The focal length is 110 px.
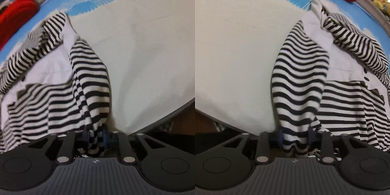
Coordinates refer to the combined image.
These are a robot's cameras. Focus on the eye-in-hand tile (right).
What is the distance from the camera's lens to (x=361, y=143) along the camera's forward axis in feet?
0.237

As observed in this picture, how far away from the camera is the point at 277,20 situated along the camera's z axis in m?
0.247

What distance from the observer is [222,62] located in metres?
0.176

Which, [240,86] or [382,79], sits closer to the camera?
[240,86]

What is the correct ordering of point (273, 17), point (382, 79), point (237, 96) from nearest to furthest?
1. point (237, 96)
2. point (273, 17)
3. point (382, 79)

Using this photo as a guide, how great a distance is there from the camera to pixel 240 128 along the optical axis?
6.35 inches

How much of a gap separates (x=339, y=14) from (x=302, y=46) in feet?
0.778

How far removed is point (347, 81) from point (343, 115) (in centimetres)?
8.6

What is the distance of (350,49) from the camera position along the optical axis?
0.893ft

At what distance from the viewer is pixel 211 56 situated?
6.66 inches

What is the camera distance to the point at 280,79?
176 mm

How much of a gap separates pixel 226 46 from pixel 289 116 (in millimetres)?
191

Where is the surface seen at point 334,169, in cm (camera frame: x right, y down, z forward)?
(2.3, 4.0, 4.9)

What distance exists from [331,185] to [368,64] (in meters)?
0.365

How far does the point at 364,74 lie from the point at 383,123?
6.96 inches

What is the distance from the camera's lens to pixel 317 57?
21.1 centimetres

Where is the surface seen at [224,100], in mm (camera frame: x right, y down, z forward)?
(-114, 5, 164)

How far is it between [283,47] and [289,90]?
0.092 meters

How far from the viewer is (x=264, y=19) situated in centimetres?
23.4

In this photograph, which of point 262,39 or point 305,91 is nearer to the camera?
point 305,91

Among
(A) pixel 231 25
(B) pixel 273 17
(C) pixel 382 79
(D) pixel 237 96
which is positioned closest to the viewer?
(D) pixel 237 96

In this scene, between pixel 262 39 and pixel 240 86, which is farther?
pixel 262 39

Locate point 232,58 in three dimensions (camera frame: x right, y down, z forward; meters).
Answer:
(-0.116, -0.077, 0.185)
